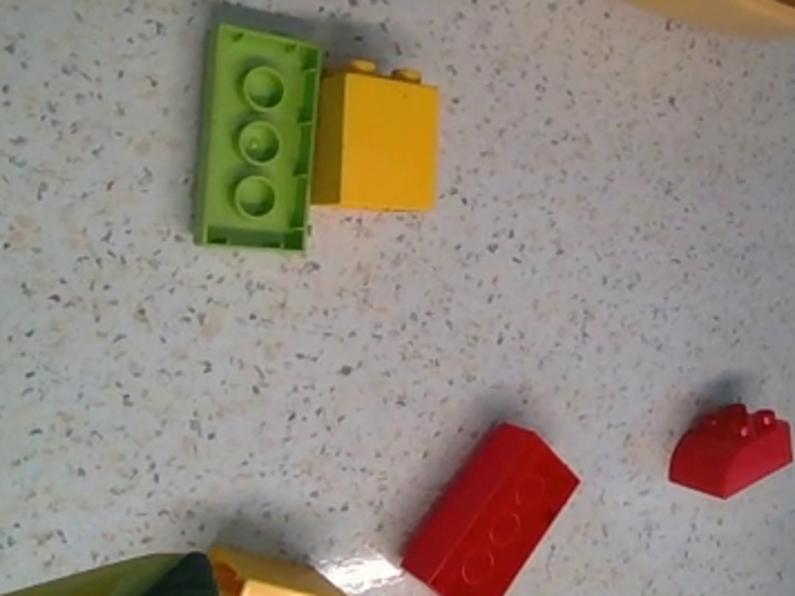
To close the gap between the small red brick located at (x=731, y=449) and the long red brick located at (x=490, y=523) by moving only the long red brick located at (x=490, y=523), which way should the arm slide it in the image, left or right? Right
If I poke the small red brick located at (x=731, y=449) on its left side, will it slide toward the centre of the photo? No
